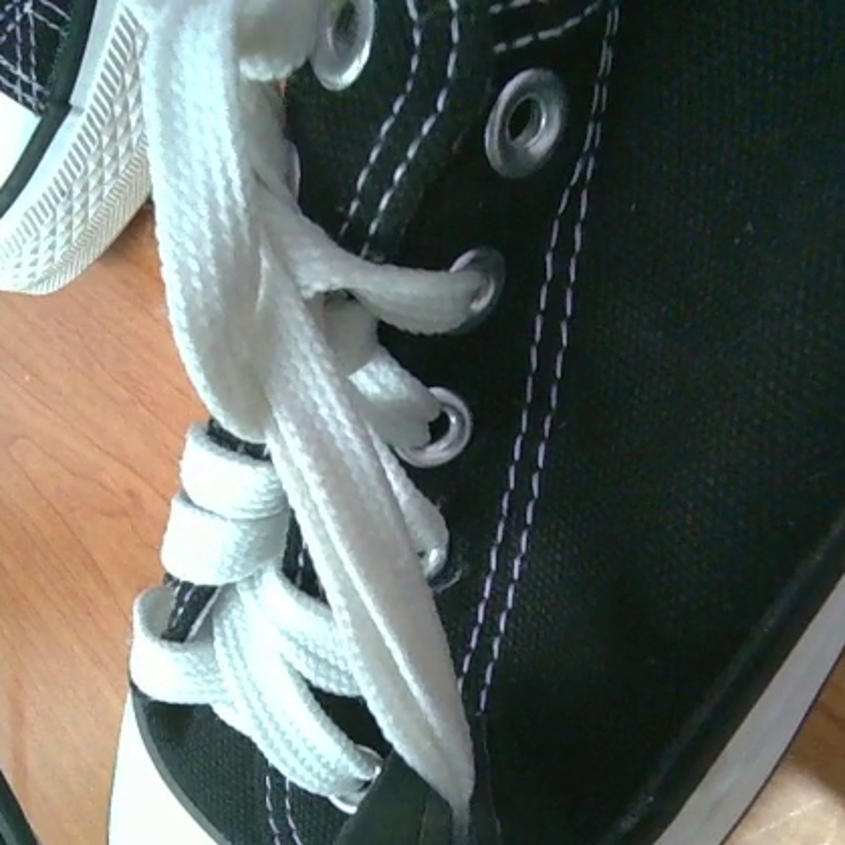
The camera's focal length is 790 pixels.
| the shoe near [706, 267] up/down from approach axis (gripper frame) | 6 centimeters up |
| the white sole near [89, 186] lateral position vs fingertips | 8 centimeters to the left |
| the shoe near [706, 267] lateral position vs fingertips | 2 centimeters to the right |
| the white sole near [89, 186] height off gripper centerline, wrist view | 6 centimeters up |
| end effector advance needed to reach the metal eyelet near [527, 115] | 1 centimeter |
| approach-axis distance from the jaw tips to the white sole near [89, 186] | 11 centimeters |
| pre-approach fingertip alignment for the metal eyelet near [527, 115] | 1 centimeter to the right and 7 centimeters up |
